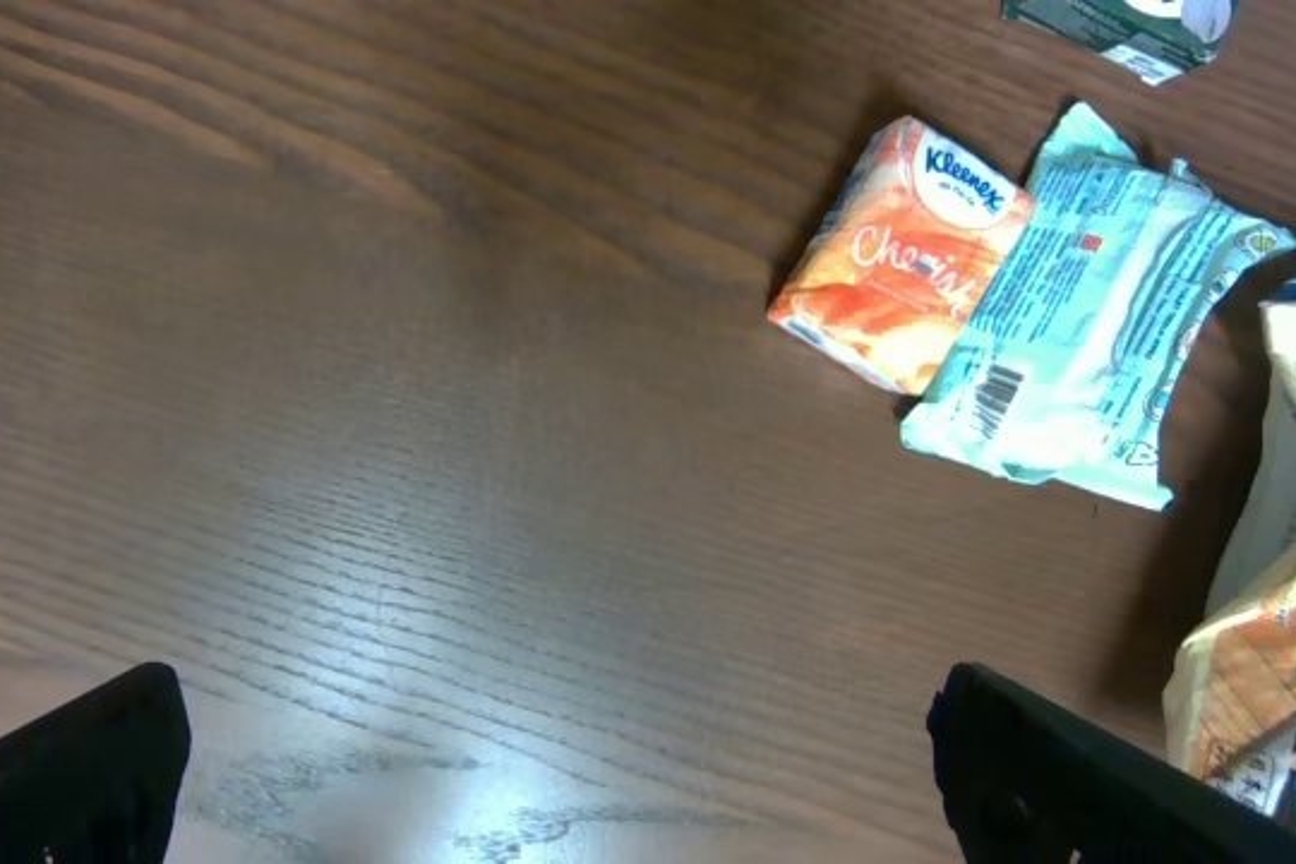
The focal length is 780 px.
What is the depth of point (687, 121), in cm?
26.3
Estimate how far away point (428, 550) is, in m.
0.27
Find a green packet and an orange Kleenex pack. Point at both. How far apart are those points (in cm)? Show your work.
Green packet: pixel (1040, 409), depth ~ 24.8 cm
Orange Kleenex pack: pixel (922, 229), depth ~ 24.0 cm
Gap in the image plane ~ 6.9 cm
Depth gap = 24.8 - 24.0 = 0.8 cm
Distance = sqrt(gap in the image plane**2 + depth gap**2) = sqrt(6.9**2 + 0.8**2) = 6.9 cm
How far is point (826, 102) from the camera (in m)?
0.27
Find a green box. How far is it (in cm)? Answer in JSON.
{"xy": [1158, 37], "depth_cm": 24.8}
